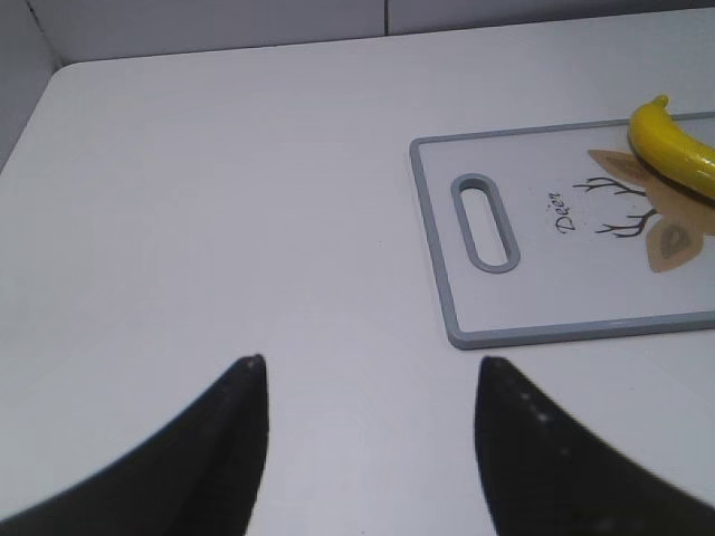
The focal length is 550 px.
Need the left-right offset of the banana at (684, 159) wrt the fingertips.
10.1 inches to the right
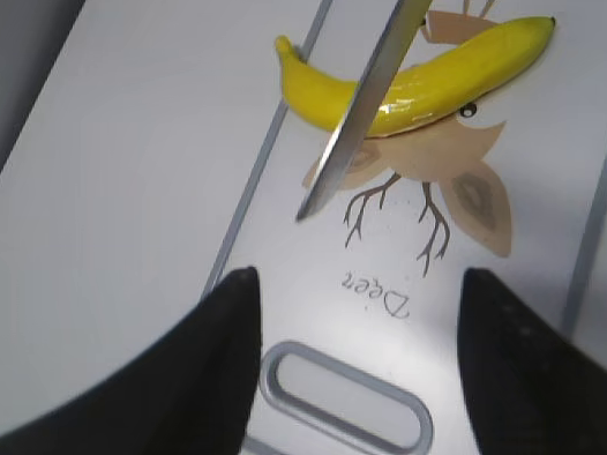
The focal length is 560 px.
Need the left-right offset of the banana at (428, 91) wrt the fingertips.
1.8 inches to the right
